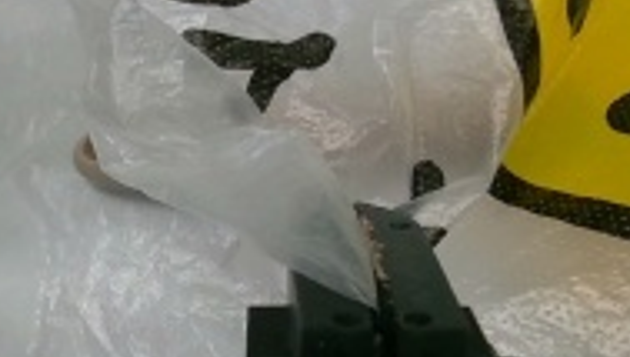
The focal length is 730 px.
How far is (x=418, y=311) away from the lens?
3.15 inches

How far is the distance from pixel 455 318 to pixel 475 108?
0.365ft

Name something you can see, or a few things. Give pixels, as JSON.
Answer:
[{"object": "clear plastic bag", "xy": [211, 151]}]

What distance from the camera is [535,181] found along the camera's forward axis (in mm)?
181

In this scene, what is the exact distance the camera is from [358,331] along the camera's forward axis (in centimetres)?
7.8

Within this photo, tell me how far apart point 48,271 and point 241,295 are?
0.185 ft

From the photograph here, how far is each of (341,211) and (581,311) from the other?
89 mm

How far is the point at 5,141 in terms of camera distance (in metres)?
0.198

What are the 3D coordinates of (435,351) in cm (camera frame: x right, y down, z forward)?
(1.2, 1.8, 7.6)

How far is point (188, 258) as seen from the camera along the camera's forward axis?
182 millimetres

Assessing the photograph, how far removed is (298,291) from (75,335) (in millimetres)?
116

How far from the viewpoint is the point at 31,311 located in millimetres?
188

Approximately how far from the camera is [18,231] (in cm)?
19.5

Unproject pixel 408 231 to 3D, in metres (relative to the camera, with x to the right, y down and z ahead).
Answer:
(0.013, 0.008, 0.103)

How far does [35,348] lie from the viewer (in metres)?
0.184
